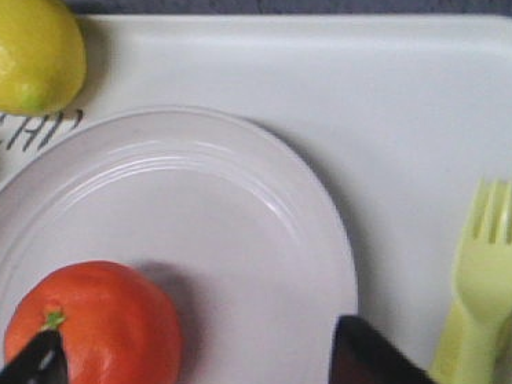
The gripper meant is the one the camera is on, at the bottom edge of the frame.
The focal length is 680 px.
so is the tray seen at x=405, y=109 left of the tool tip or what no
Tell me the sideways offset of the pale yellow fork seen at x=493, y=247 relative to the end effector. Reply in plain English. The lateral move that lines the hand up with the pale yellow fork is 4.3 inches right.
Distance, please: fingertips to the plate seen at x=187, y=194. Reply in plain English. Measured from the fingertips, the plate is 8.5 inches away.
How far is it, along the gripper's heading, from the fingertips to the tray? Reply in plain English. The remaining forward travel before the fingers are even with the tray is 8.0 inches.
Determine if the end effector, advanced 13 inches along its pointing direction, would still be short of the pale yellow fork. no
